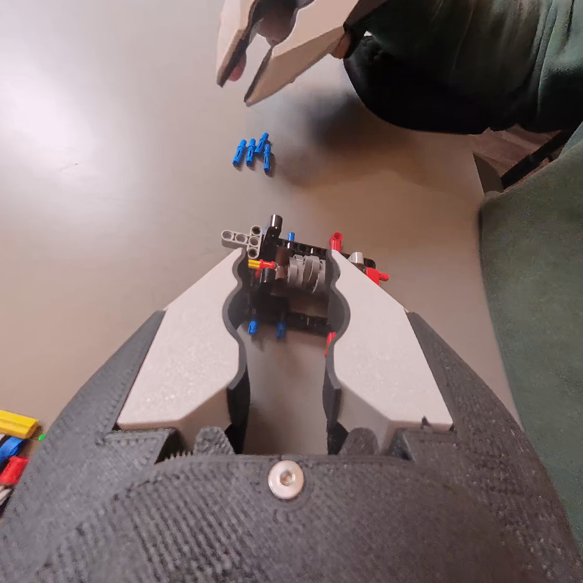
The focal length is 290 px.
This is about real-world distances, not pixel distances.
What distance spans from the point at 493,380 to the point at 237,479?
0.718 ft

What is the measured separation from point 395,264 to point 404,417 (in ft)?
0.568

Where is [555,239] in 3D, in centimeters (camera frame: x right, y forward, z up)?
(18.3, 20.3, 3.7)

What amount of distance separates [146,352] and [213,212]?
0.131 m

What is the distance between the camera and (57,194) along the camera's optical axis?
0.163 meters

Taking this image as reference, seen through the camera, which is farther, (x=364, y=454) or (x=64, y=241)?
(x=64, y=241)

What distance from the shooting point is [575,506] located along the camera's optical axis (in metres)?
0.170

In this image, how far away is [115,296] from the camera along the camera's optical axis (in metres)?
0.153

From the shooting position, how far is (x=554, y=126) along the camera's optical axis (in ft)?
0.958

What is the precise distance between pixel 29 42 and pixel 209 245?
0.197 meters

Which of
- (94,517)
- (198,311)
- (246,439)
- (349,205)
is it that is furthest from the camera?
(349,205)

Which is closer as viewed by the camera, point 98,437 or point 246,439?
point 98,437

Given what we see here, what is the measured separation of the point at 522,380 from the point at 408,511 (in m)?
0.206

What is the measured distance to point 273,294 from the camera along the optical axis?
17.3cm

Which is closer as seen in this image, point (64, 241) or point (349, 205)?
point (64, 241)

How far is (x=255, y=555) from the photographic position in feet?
0.143

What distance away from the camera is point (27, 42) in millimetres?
195

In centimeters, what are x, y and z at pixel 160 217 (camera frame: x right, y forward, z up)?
(-8.1, 17.8, 4.6)

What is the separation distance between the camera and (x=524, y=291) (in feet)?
0.695

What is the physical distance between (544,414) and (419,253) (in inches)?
5.08

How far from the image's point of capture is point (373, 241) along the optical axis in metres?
0.224

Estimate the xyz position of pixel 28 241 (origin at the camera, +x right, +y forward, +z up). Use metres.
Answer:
(-0.137, 0.150, 0.027)

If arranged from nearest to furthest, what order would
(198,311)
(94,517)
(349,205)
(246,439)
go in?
(94,517)
(198,311)
(246,439)
(349,205)
